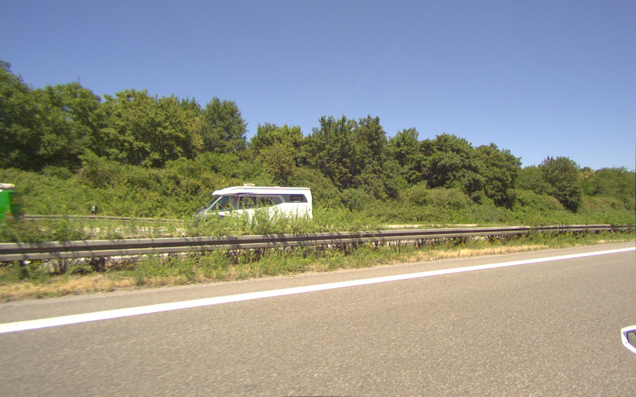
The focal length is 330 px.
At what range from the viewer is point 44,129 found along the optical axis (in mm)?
26900

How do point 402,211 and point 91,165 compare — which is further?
point 402,211

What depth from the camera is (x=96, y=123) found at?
31.3 metres

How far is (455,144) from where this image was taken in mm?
50692

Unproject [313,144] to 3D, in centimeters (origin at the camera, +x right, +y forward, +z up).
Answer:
(-93, 4091, 686)

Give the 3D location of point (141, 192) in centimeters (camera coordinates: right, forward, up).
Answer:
(-1486, 2716, 66)

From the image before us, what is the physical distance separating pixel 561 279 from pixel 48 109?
116ft

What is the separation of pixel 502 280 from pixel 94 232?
7.93 meters

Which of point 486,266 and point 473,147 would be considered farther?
point 473,147

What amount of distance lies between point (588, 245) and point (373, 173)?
1193 inches

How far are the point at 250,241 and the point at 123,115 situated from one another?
2918cm

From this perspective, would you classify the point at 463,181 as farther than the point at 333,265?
Yes

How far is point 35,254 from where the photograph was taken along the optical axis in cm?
569

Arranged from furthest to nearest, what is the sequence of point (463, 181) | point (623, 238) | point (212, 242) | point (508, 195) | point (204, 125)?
point (508, 195), point (463, 181), point (204, 125), point (623, 238), point (212, 242)

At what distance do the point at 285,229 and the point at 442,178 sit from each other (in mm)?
48164

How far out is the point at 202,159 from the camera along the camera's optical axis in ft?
106

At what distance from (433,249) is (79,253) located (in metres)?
8.99

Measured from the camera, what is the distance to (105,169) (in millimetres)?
26975

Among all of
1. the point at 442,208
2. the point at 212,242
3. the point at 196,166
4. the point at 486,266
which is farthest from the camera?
the point at 442,208

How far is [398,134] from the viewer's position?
52140mm

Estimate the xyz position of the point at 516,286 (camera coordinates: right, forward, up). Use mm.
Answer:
(3588, 5955, -1502)

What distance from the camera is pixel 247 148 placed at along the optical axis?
39465 mm

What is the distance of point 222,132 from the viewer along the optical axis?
36779 millimetres
